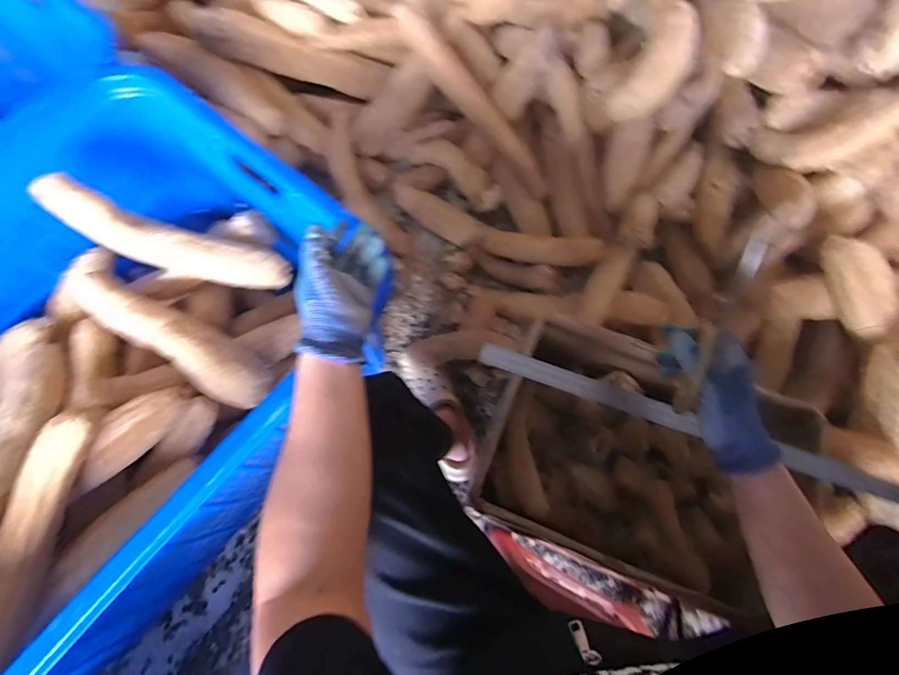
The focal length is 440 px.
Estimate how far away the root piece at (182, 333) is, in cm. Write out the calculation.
Opposite edges: (77, 274), (263, 398)
True size ≈ 35.6 cm
Apparent size = √((263 - 77)² + (398 - 274)²) = 224 px
Depth = focal length · true size / apparent size = 440 · 35.6 / 224 = 69.9 cm
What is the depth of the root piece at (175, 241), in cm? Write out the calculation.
Opposite edges: (28, 191), (289, 283)
True size ≈ 43.0 cm
Apparent size = √((289 - 28)² + (283 - 191)²) = 277 px
Depth = focal length · true size / apparent size = 440 · 43.0 / 277 = 68.3 cm
